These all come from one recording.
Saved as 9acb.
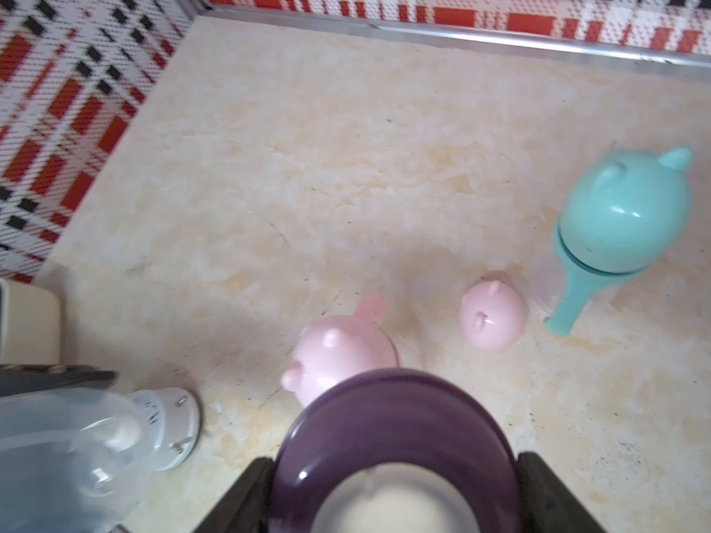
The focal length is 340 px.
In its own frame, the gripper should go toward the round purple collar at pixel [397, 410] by 0.0 inches right and 1.0 inches up.
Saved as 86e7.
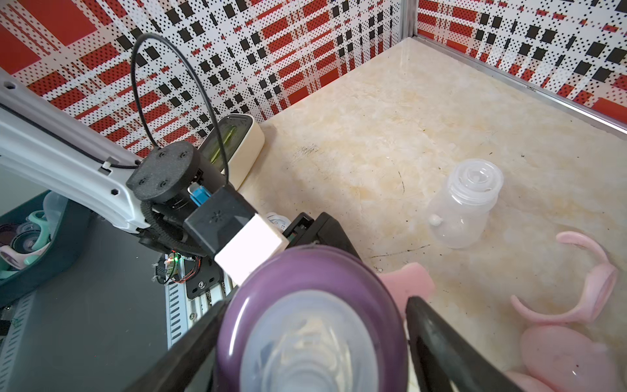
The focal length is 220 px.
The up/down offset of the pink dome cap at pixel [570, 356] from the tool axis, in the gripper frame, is 6.3 inches down.
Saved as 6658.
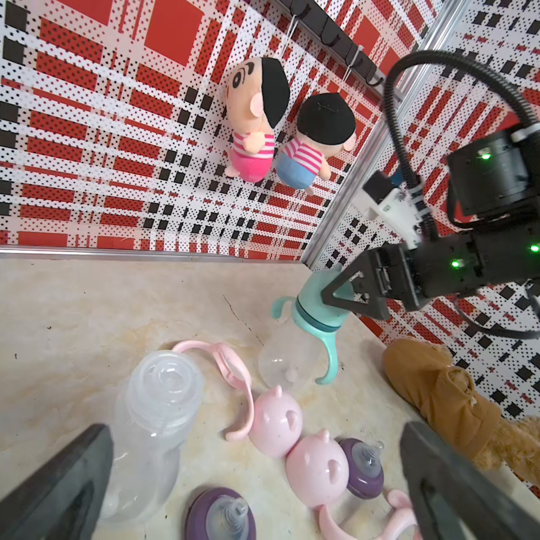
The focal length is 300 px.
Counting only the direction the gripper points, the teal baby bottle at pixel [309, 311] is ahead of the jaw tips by 10.3 inches.
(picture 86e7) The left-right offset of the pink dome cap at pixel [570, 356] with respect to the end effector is 10.5 inches right.
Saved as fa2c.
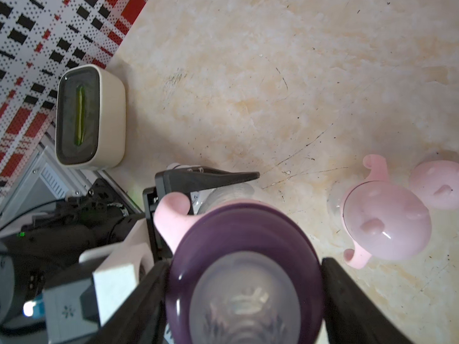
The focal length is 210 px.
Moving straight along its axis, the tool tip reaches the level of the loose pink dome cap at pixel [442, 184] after 7.0 inches.
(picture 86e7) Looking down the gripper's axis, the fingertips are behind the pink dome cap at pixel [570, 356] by 2.9 inches.
